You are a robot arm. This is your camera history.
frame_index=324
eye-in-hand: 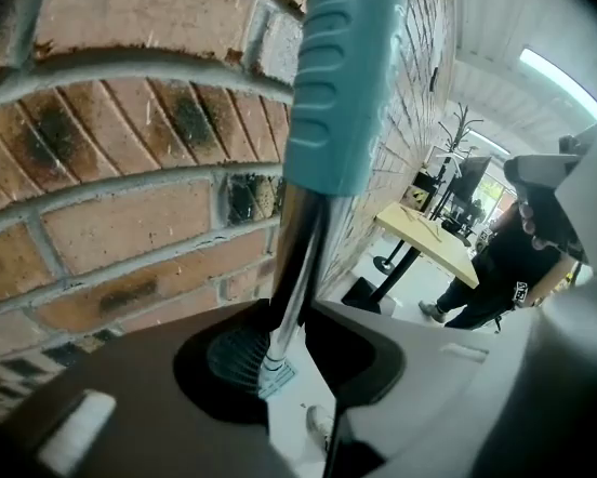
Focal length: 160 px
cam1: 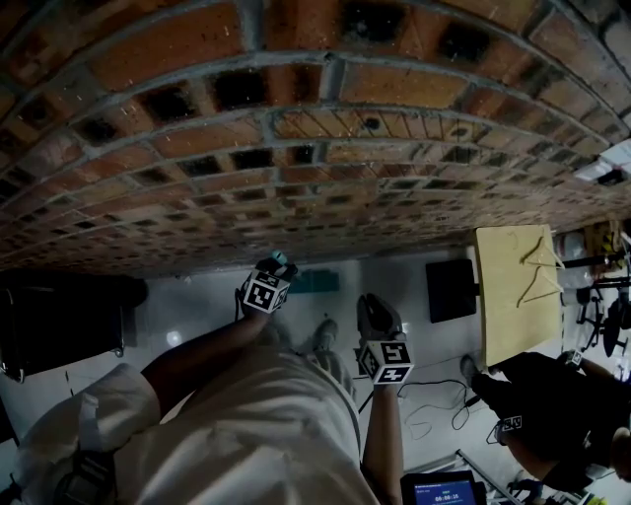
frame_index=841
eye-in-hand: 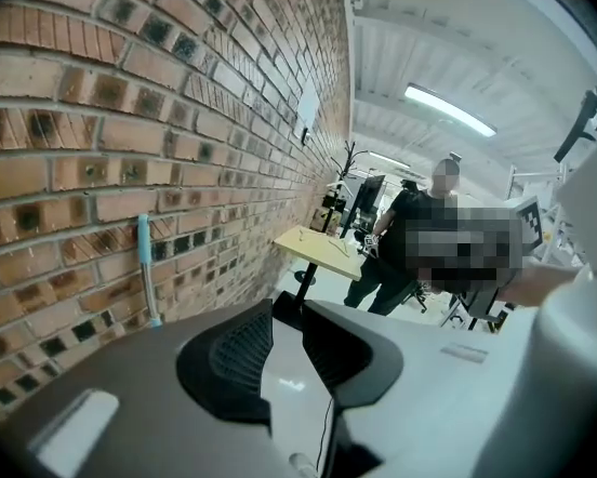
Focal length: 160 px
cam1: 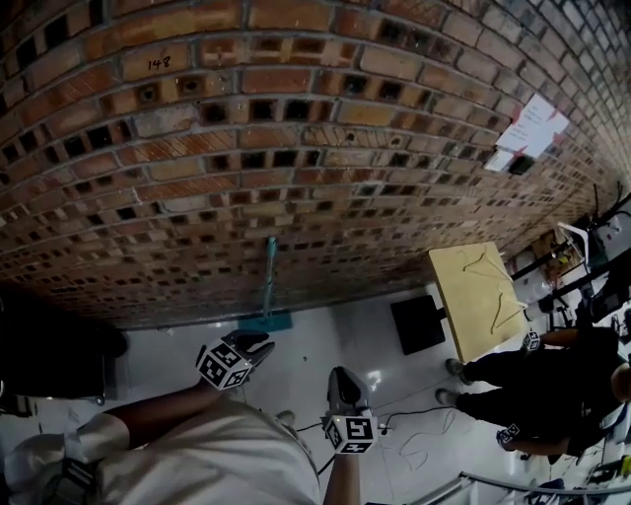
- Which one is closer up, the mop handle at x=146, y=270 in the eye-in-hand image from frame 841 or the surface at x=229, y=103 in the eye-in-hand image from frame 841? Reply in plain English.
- The mop handle at x=146, y=270 in the eye-in-hand image from frame 841 is closest.
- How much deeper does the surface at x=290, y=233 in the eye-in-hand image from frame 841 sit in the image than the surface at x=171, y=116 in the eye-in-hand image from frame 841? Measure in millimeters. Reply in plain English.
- My estimate is 1131 millimeters.
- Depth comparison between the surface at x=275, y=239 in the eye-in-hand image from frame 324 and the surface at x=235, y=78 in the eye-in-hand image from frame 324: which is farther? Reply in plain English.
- The surface at x=275, y=239 in the eye-in-hand image from frame 324.
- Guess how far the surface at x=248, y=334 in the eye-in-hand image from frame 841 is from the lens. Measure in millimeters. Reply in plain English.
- It's 82 millimeters away.
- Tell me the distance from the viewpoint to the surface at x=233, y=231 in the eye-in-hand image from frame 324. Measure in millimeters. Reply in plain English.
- Maybe 145 millimeters.
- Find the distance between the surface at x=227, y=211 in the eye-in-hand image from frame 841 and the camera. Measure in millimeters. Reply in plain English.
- The camera is 494 millimeters from the surface at x=227, y=211 in the eye-in-hand image from frame 841.
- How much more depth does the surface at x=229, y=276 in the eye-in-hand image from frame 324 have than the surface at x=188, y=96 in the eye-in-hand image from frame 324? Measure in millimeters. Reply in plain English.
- Estimated 127 millimeters.
